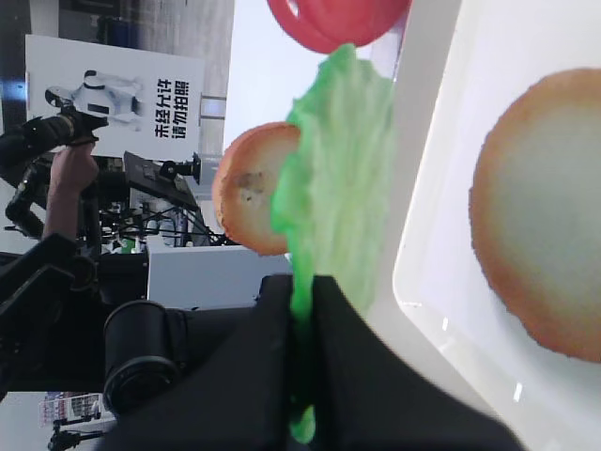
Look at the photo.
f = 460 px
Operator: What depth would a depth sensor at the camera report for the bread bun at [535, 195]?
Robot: 17.0 cm
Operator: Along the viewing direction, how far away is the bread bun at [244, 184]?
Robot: 29.3 cm
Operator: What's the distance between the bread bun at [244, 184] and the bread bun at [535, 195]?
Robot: 17.5 cm
